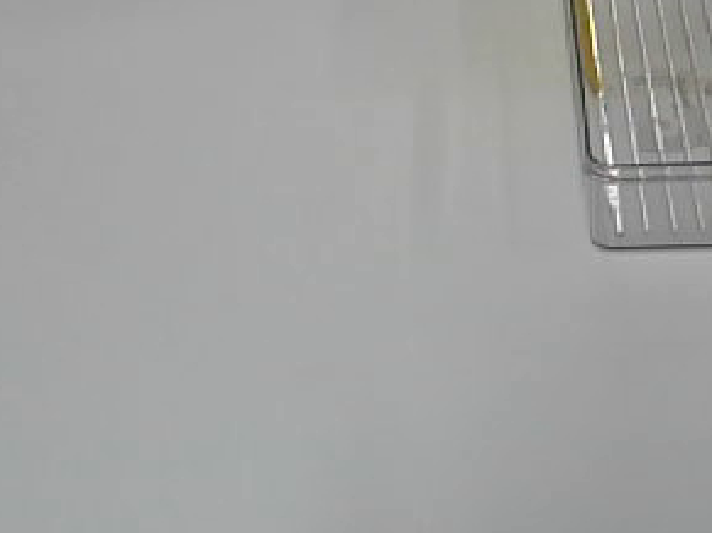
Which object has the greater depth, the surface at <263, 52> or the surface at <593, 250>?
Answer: surface at <263, 52>
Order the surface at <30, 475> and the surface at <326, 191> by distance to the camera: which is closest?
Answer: surface at <30, 475>
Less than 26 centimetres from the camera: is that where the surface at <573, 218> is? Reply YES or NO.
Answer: NO
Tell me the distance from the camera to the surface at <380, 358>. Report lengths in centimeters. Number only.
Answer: 44.3
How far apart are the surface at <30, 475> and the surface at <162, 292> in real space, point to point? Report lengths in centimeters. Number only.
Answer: 8.7
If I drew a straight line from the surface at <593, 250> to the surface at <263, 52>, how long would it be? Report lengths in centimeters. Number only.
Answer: 18.9
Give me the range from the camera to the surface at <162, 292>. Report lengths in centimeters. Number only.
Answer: 47.2
